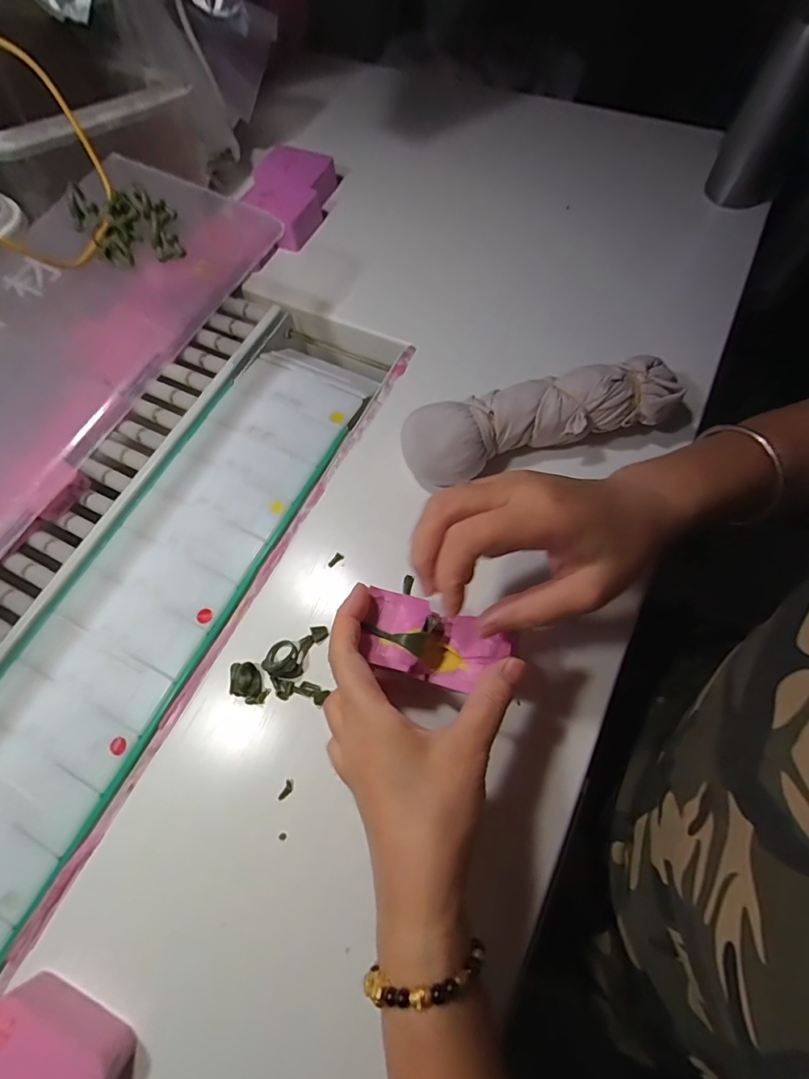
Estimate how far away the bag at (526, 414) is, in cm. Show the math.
Opposite edges: (403, 456), (677, 376)
True size ≈ 22.1 cm
Size in the image = √((677 - 403)² + (456 - 376)²) = 285 px
Focal length ≈ 470 px
Distance from the camera = focal length · true size / size in the image = 470 · 22.1 / 285 = 36.4 cm
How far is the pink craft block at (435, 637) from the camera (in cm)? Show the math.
Opposite edges: (368, 609), (510, 656)
True size ≈ 9.2 cm
Size in the image = √((510 - 368)² + (656 - 609)²) = 150 px
Distance from the camera = focal length · true size / size in the image = 470 · 9.2 / 150 = 28.8 cm
